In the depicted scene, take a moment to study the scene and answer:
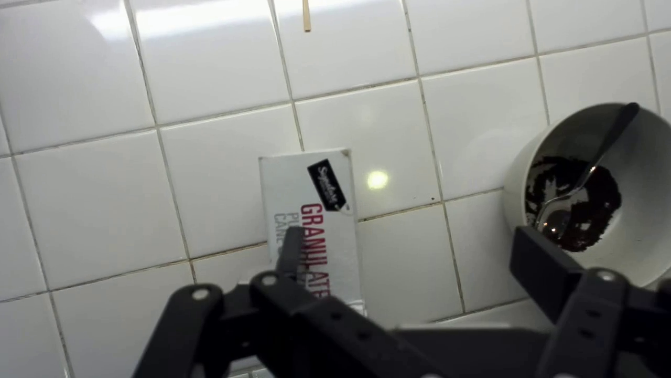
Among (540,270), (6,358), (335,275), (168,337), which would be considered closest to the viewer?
(168,337)

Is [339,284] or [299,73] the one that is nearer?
[339,284]

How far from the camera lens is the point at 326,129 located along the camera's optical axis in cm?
32.7

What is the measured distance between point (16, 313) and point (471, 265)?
37.4cm

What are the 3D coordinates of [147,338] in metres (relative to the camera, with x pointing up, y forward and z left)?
(-0.119, 0.313, 0.155)

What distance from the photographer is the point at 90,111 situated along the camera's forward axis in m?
0.305

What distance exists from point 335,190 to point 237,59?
0.204m

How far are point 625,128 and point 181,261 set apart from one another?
376 mm

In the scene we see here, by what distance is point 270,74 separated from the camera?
12.61 inches

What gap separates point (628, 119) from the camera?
28.6 cm

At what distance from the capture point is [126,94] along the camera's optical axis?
30.7cm

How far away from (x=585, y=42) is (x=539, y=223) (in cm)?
17.4

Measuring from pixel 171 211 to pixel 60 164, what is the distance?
9.1 cm

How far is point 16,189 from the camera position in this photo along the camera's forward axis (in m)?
0.299

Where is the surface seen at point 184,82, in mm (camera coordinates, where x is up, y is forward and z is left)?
(89, 312, 125)

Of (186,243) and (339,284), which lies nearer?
(339,284)

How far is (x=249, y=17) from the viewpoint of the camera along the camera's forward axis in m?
0.317

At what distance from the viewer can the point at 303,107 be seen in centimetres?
32.4

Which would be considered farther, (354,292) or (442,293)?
(442,293)

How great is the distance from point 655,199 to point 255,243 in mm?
333

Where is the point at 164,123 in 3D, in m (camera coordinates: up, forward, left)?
(0.056, 0.311, 0.140)

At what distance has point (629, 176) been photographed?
0.334m

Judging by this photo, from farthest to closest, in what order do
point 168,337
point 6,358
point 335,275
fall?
point 6,358
point 335,275
point 168,337
